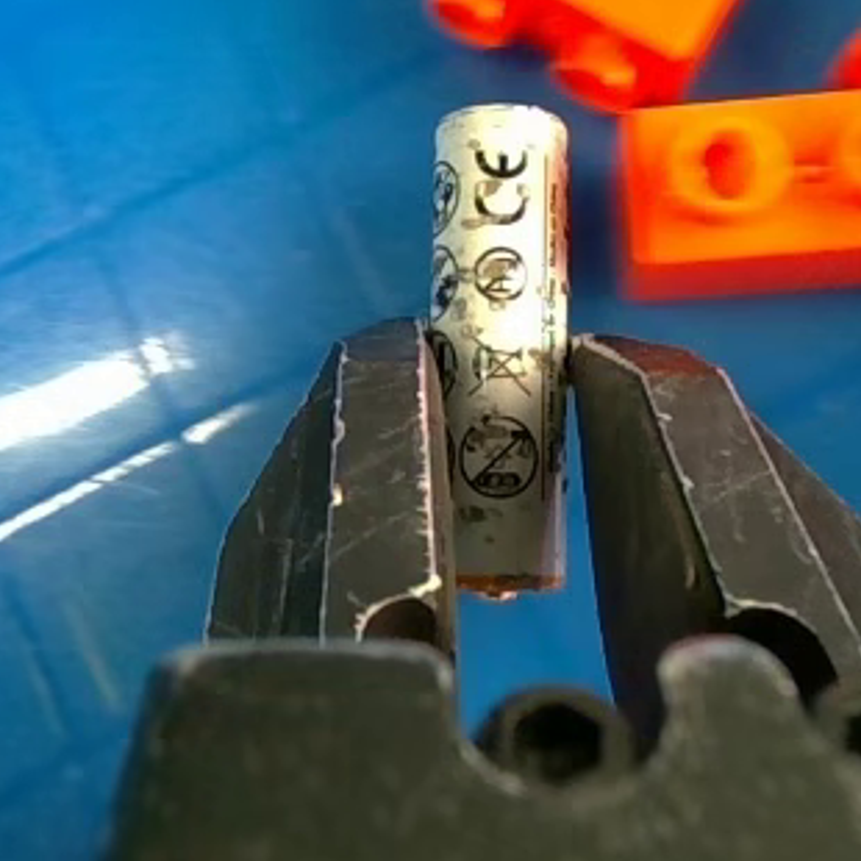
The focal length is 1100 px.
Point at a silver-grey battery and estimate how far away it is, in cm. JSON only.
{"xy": [501, 298], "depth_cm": 11.2}
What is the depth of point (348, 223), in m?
0.13
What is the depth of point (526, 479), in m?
0.11
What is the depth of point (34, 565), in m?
0.13
